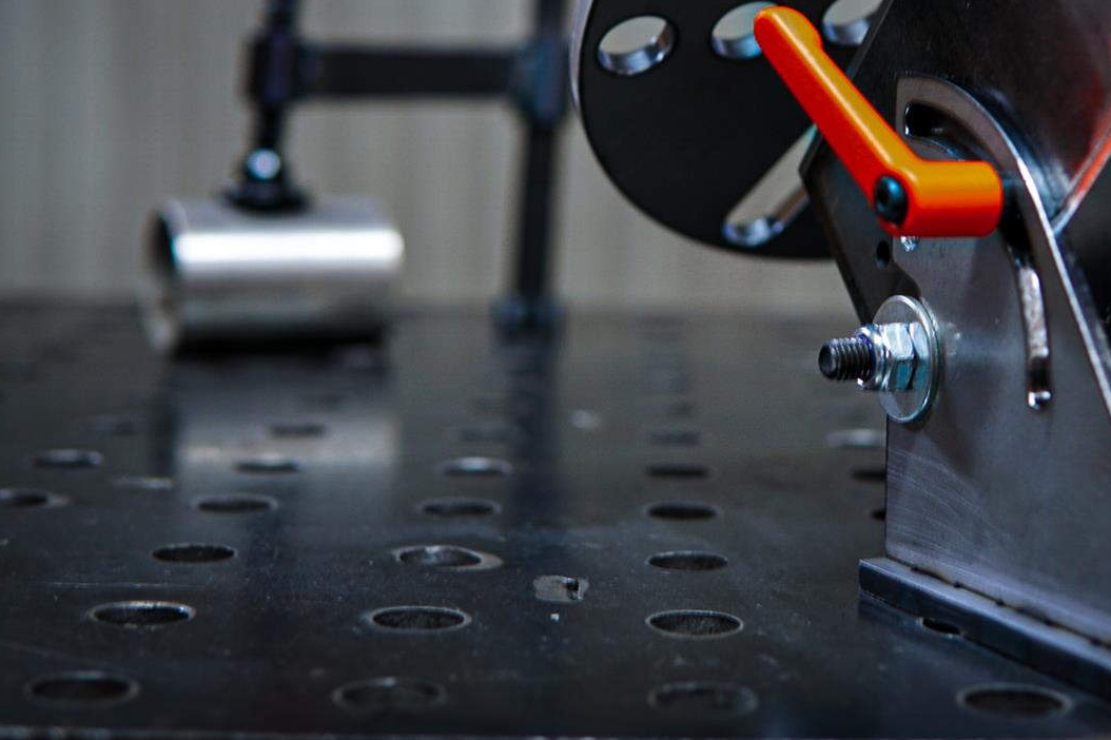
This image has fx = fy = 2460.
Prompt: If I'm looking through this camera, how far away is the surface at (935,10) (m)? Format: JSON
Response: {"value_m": 0.468}

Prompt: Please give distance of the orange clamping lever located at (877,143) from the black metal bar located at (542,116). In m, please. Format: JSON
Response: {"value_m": 0.524}

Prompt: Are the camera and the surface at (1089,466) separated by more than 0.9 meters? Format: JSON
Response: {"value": false}

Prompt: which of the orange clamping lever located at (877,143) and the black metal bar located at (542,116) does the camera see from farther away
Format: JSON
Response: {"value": "black metal bar"}

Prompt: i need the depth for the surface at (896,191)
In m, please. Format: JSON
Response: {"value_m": 0.437}

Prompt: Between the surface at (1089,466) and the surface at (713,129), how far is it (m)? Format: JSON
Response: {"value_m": 0.153}

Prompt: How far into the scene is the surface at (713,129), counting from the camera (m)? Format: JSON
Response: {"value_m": 0.547}

